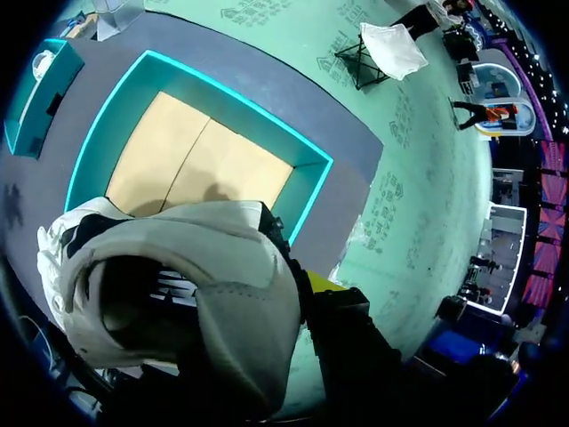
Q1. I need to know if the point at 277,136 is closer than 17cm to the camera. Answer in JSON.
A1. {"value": false}

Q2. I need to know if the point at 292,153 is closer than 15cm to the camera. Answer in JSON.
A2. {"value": false}

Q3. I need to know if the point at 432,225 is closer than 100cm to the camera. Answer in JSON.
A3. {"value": false}

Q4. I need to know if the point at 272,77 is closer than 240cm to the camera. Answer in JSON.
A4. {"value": true}

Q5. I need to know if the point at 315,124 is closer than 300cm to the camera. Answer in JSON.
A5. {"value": true}

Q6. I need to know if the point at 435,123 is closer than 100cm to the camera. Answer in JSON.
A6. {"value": false}

